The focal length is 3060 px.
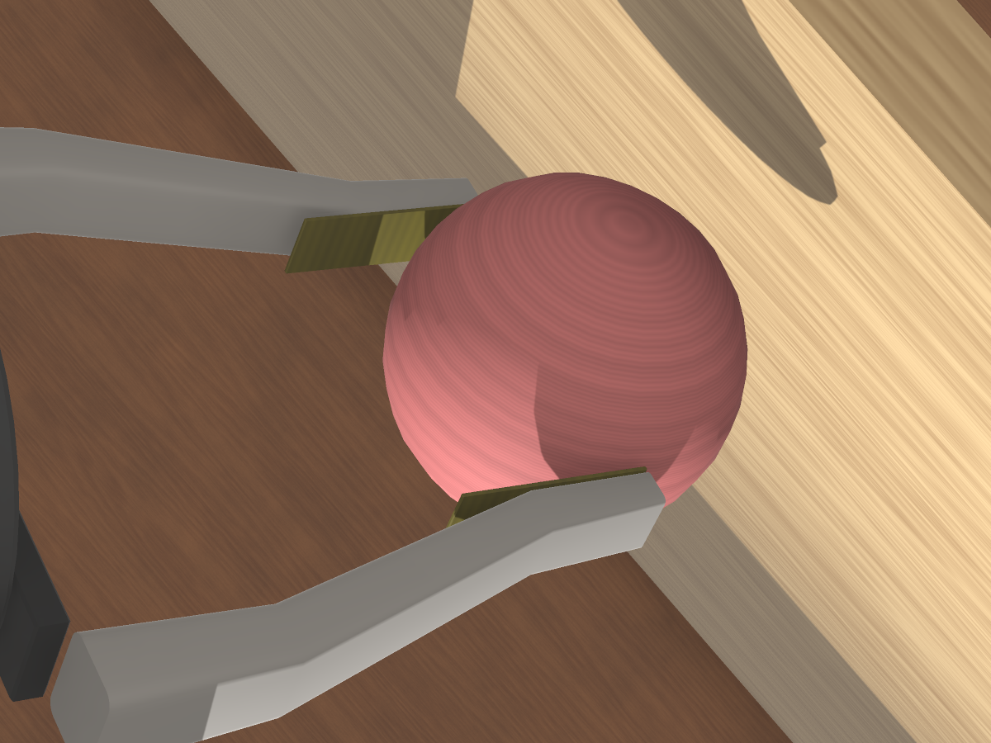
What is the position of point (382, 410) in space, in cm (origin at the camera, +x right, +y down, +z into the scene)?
(-6.4, 2.2, 173.6)

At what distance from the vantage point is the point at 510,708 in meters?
1.72

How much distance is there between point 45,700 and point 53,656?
50.00 inches

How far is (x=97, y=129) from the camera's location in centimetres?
175.2

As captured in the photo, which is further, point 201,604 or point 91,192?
point 201,604

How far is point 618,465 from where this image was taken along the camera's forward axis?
535 mm

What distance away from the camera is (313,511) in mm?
1730

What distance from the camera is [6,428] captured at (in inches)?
18.08

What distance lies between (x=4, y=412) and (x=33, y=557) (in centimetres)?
2.6

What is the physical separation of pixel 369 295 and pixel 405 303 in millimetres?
1196

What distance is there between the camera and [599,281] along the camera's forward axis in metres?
0.53

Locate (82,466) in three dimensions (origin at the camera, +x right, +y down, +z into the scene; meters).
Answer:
(-0.234, 0.054, 1.732)

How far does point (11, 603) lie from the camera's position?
0.47m

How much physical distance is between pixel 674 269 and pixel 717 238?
163mm

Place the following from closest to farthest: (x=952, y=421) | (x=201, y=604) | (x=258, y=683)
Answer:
(x=258, y=683) < (x=952, y=421) < (x=201, y=604)

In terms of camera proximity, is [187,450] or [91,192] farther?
[187,450]

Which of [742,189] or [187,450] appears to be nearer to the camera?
[742,189]

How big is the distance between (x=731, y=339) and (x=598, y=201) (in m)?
0.03

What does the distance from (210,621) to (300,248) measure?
0.10 metres

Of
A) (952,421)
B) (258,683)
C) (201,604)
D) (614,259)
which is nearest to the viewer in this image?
(258,683)

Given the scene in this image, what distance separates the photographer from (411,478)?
173.2cm

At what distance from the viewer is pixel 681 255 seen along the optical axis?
1.774ft

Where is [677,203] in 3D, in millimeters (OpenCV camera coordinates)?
(42, -39, 711)
